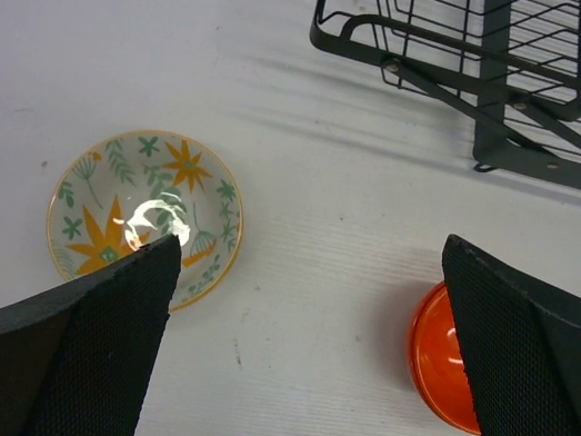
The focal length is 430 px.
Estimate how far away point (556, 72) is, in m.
0.27
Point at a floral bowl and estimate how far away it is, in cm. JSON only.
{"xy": [143, 185], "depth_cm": 32.1}
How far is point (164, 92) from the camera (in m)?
0.37
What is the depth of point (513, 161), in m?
0.38
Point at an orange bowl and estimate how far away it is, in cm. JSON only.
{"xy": [436, 363], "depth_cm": 32.8}
